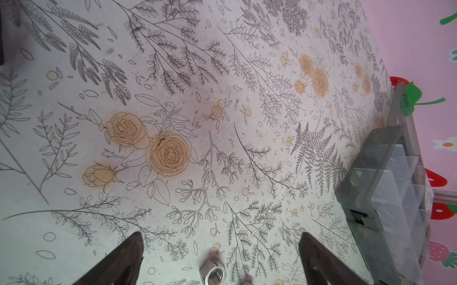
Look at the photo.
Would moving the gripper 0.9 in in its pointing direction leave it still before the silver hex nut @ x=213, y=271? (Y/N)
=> Y
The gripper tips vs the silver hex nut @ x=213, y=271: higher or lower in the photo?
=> higher
